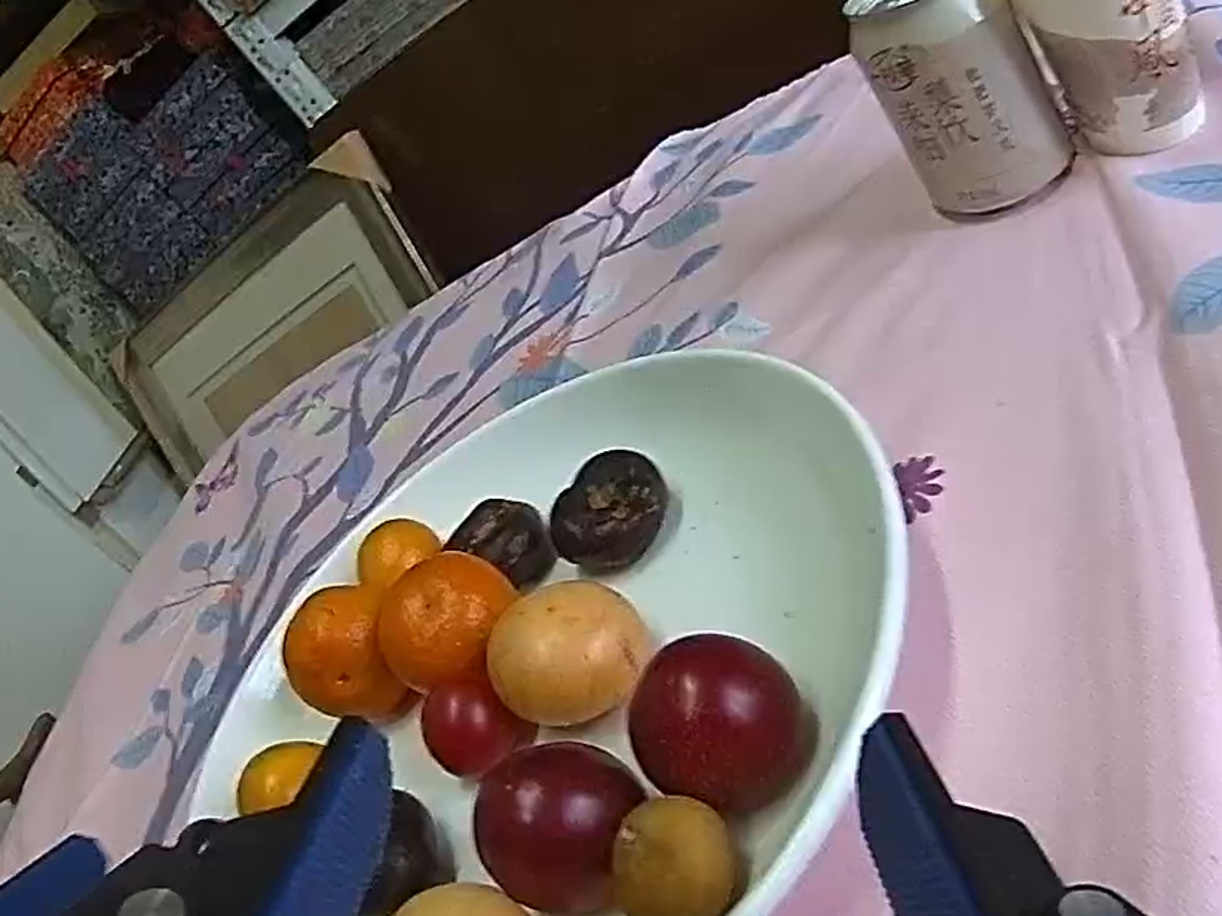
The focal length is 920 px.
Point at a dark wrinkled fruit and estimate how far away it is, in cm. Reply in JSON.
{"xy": [609, 514], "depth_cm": 27.8}
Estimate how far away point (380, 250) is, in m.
1.173
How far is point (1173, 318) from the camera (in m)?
0.219
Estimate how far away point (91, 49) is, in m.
1.250
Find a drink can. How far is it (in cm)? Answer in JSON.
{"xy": [939, 45], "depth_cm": 27.0}
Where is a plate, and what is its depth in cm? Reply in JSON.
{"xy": [783, 535], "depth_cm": 24.9}
